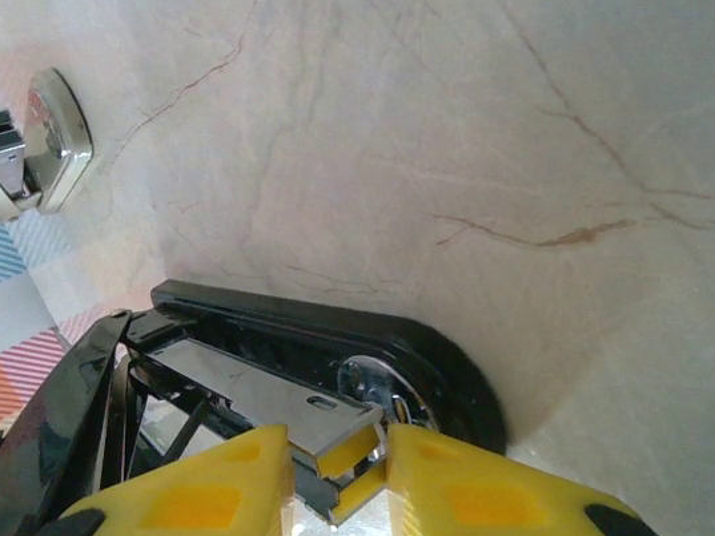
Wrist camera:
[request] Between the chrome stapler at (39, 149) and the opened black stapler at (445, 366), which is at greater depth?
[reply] the chrome stapler
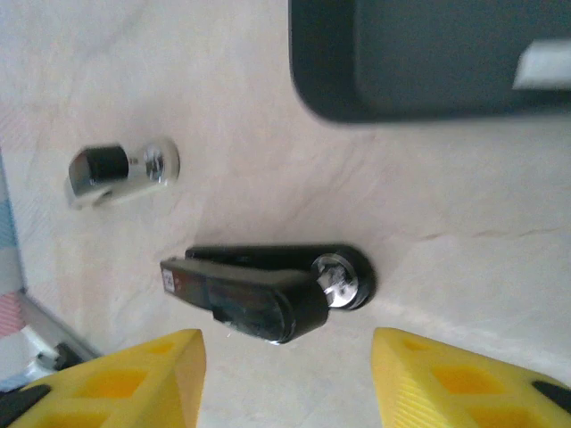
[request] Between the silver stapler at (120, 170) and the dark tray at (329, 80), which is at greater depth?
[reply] the silver stapler
